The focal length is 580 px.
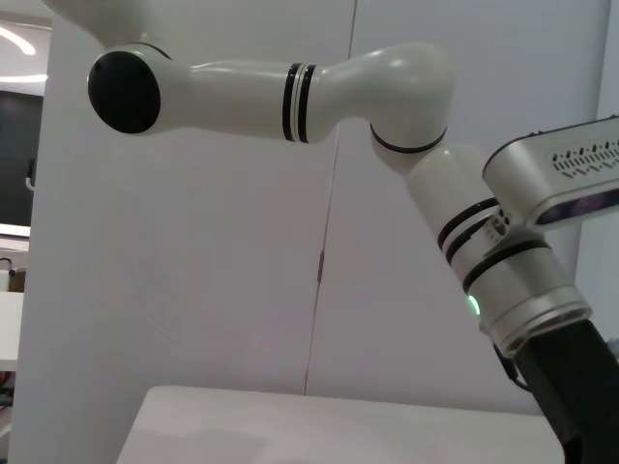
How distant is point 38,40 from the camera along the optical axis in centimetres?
358.9

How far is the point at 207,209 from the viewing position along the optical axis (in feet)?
2.56

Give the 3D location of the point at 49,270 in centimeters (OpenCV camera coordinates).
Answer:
(-34.4, 4.7, 76.4)

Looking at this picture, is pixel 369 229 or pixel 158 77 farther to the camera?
pixel 369 229

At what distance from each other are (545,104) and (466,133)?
121 mm

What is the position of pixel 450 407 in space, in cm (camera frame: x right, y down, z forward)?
(19.2, 25.0, 84.5)

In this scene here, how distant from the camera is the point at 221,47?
0.77 metres

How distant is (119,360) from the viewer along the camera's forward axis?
78.1 cm

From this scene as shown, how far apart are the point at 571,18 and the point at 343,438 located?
2.111ft

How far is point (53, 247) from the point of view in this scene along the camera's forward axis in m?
0.76

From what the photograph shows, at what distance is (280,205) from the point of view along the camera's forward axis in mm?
793

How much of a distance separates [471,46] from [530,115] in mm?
127

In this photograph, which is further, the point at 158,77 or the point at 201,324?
the point at 201,324

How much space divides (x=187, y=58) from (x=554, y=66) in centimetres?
50.6

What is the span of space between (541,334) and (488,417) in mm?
505

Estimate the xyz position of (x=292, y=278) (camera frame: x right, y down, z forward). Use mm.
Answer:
(-32, 62, 802)

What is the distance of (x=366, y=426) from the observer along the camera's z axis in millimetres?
725

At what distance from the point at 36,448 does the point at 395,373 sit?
48.9 cm

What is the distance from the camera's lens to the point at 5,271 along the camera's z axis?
1.74 meters

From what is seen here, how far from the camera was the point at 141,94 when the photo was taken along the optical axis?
42.5cm
